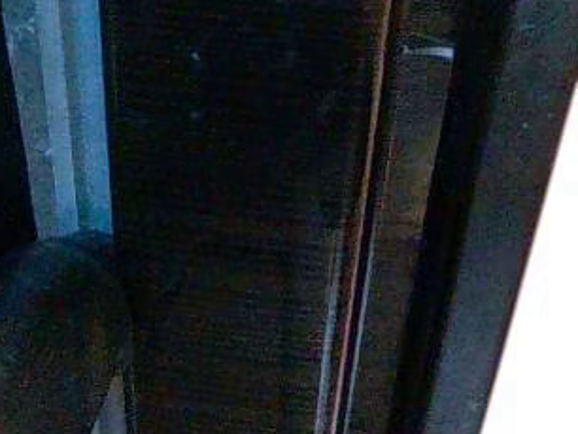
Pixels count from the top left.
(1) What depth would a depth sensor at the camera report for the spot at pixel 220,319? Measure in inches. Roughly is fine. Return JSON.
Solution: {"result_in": 4}
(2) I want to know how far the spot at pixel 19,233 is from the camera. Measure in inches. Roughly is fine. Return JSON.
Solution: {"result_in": 4}
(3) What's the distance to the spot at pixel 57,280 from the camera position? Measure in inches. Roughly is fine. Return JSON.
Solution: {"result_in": 3}
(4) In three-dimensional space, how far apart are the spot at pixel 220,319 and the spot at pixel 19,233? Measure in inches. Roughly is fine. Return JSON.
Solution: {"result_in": 1}
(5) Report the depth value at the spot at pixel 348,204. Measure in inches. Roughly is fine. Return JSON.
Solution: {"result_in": 3}
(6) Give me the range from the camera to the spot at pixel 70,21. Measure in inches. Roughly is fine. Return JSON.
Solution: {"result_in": 3}
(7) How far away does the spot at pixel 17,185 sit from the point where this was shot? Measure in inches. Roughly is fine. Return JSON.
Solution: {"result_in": 4}
